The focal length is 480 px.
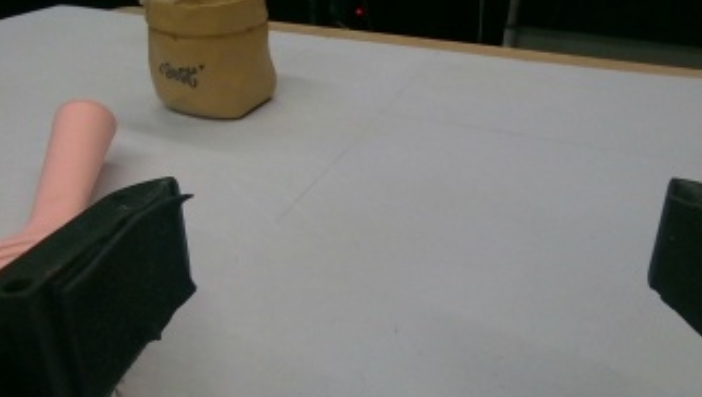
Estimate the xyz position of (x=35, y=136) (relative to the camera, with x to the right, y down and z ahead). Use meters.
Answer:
(-0.201, -0.040, 0.313)

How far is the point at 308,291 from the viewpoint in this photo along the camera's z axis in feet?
0.627

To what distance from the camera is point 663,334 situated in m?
0.162

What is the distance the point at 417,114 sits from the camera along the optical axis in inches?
12.68

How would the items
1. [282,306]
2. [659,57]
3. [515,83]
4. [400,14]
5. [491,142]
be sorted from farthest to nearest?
[400,14] → [659,57] → [515,83] → [491,142] → [282,306]

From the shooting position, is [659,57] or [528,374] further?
[659,57]

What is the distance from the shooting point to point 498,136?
291 millimetres

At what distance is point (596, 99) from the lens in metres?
0.334

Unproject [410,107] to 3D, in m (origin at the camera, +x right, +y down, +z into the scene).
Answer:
(0.043, -0.064, 0.331)

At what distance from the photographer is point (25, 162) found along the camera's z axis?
0.936ft

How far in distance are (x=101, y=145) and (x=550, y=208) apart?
0.226 meters

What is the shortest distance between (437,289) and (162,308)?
12.6 cm

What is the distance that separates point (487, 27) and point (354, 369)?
169.4 cm

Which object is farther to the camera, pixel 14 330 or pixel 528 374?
pixel 528 374

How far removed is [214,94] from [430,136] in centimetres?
14.2

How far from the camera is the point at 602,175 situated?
248 millimetres

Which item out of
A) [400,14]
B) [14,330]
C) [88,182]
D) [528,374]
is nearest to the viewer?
[14,330]

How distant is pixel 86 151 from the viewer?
234mm

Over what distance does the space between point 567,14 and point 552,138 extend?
4.978 feet

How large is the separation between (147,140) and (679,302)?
0.296 m

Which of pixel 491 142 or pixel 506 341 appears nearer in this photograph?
pixel 506 341

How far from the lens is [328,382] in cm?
15.7

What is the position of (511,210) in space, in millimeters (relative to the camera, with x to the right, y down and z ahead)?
(78, 6, 227)
